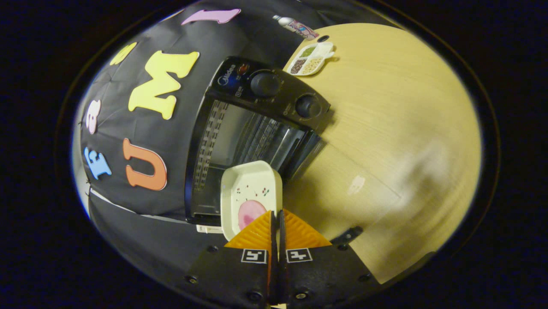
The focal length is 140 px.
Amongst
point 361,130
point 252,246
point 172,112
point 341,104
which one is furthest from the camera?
point 172,112

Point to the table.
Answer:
(406, 107)

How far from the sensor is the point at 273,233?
9.9 centimetres

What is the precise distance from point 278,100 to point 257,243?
0.574ft

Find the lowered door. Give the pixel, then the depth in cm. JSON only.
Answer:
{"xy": [342, 193], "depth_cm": 18.3}

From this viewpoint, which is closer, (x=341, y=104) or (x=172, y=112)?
(x=341, y=104)

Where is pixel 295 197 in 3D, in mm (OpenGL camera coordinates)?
(42, -92, -267)

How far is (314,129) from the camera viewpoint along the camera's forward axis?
8.63 inches

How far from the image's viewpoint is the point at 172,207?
65.1 cm

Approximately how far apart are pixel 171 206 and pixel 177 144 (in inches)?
19.63

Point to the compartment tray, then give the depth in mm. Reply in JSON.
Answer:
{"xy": [311, 58], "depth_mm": 270}

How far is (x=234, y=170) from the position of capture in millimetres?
227

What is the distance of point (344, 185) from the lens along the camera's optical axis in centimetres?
18.4

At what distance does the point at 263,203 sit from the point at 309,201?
9.9 cm

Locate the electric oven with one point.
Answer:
(252, 128)

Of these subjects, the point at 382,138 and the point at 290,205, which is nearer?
the point at 382,138

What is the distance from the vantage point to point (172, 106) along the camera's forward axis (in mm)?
419

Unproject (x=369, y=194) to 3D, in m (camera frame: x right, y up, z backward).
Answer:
(0.129, -0.057, -0.148)

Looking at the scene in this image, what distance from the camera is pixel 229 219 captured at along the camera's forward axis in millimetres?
213

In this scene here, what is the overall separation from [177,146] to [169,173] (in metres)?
0.187

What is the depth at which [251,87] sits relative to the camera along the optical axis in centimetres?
13.8

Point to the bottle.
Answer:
(295, 25)

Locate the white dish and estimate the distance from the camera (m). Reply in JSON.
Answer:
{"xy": [250, 191], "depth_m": 0.203}
